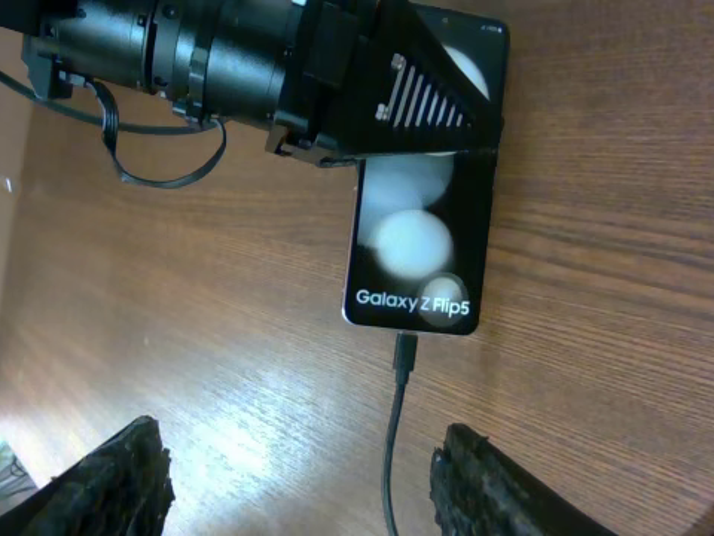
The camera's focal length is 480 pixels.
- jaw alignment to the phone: Right by 0.06m, up by 0.00m
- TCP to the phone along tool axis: 0.15m
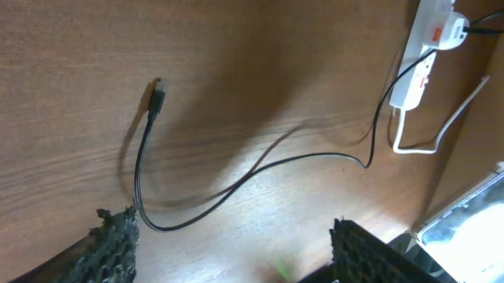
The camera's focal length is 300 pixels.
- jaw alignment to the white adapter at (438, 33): Right by 0.27m, up by 0.01m
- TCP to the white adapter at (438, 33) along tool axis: 0.35m
